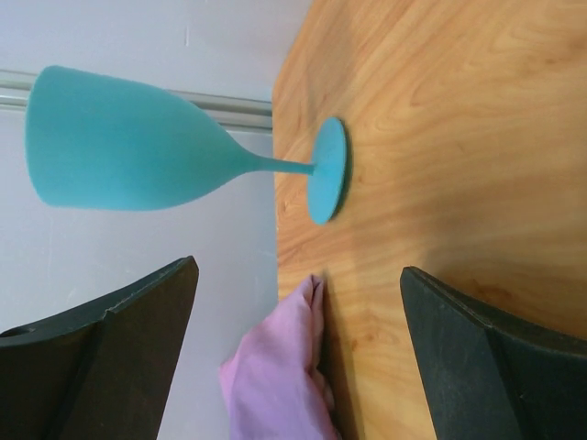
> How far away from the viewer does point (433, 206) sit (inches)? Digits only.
5.8
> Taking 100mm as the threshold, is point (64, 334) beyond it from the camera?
nope
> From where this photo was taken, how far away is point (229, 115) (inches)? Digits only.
17.7
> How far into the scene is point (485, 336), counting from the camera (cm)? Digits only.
8.1
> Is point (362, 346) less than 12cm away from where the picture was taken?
nope
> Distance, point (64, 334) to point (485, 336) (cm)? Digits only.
9.0
